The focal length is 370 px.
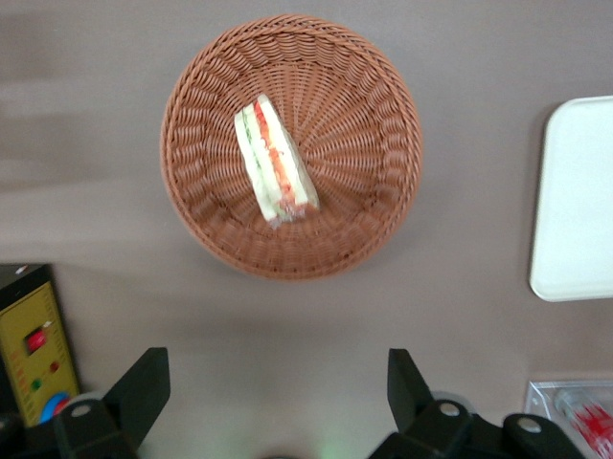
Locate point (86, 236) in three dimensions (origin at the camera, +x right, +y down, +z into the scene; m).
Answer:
(-0.303, 0.003, 0.503)

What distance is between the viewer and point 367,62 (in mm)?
390

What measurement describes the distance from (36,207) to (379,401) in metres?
0.567

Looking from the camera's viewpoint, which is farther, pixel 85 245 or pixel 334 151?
pixel 85 245

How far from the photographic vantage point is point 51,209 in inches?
19.38

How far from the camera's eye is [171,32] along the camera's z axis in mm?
426

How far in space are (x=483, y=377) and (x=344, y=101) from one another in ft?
1.496

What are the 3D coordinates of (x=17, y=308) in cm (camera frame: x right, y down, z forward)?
(-35.6, 9.0, 45.1)

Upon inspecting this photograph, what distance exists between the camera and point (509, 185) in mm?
475

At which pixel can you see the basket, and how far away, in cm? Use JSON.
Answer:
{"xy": [383, 211], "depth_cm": 44.9}

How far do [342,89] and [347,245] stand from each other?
0.612 ft

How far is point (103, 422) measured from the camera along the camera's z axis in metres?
0.099

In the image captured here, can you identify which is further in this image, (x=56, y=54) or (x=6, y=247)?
(x=6, y=247)

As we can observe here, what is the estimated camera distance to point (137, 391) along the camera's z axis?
0.120 m

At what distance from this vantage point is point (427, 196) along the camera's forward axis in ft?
1.578

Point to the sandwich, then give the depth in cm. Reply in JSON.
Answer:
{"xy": [275, 163], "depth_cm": 37.6}

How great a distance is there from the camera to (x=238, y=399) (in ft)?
1.915

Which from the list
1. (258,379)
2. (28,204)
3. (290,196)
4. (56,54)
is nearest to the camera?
(290,196)

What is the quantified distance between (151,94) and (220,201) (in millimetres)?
152
